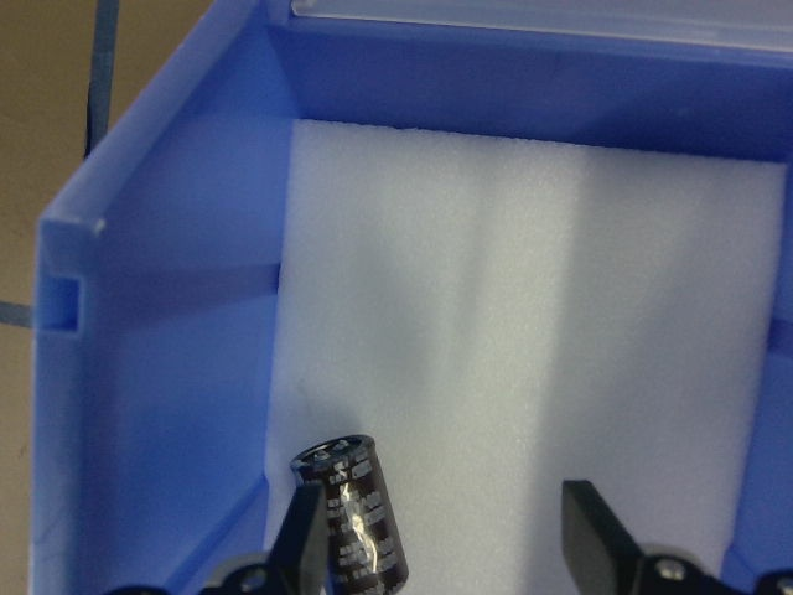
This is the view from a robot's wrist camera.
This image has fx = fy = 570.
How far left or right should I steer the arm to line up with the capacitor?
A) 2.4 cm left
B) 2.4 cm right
A
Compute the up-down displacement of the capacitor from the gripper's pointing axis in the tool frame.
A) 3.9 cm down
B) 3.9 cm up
A
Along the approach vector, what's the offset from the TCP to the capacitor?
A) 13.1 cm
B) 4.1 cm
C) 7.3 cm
B
